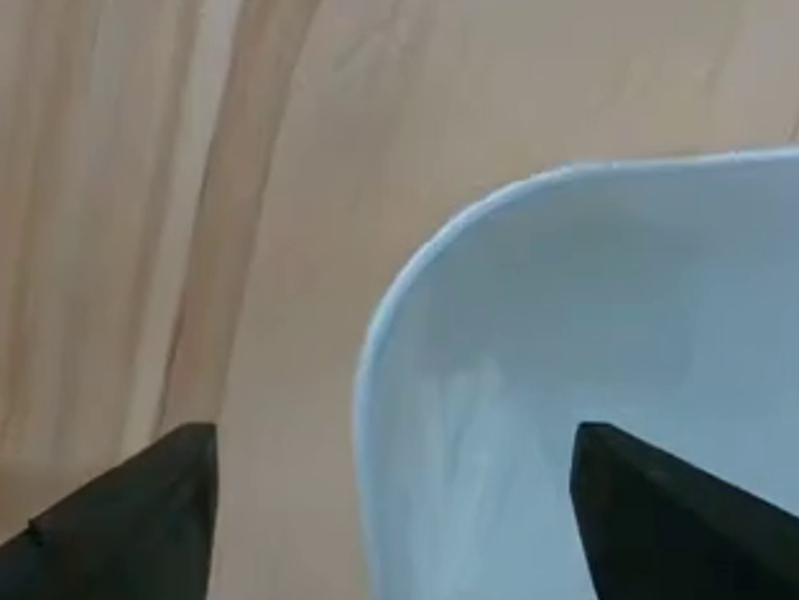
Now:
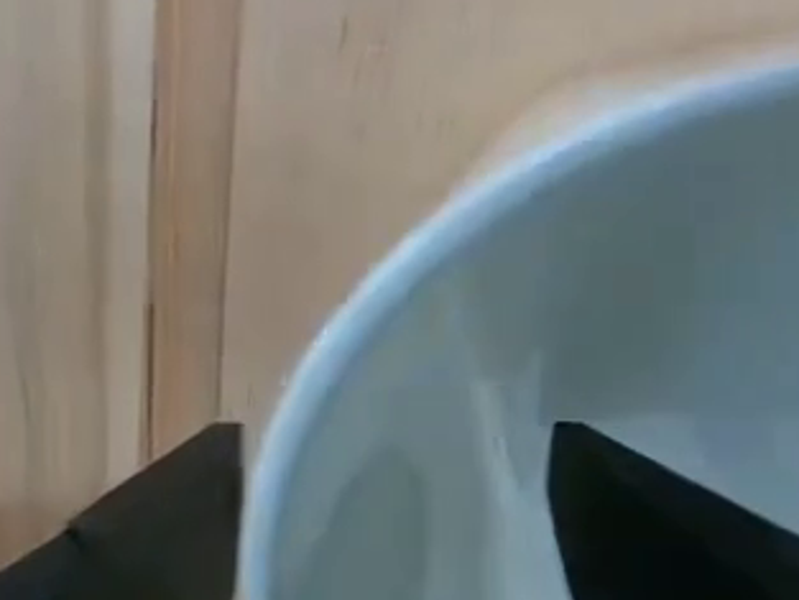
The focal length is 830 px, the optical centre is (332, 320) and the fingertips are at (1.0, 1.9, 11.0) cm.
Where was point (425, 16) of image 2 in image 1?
[411, 131]
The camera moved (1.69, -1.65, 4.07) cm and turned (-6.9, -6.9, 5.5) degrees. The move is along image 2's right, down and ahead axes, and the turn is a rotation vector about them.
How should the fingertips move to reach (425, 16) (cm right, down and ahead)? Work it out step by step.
Match in image 1: (411, 131)
Lens distortion: small
Without the rotation = (411, 131) rotated by (6.9, 6.9, -5.5) degrees = (494, 6)
Shift in x = 494 - 425 = 69 px
Pixels from centre = 494 - 332 = 162 px
Depth = (focal length · move right - pixels from centre · move ahead) / shift = (830 · 1.69 - 162 · 4.07) / 69 = (1402.7 - 659.34) / 69 = 743.36 / 69 = 10.8 cm
Right of the camera = (x - centre x) · depth / focal length = (425 - 332) · 10.8 / 830 = 1.2 cm
Down from the camera = (y - centre y) · depth / focal length = (16 - 320) · 10.8 / 830 = -4.0 cm
From the fingertips = (right, down, depth) - fingertips = (1.2, -4.0, 10.8) - (1.0, 1.9, 11.0) = (0.2, -5.9, -0.2) cm
Between the fingers? no
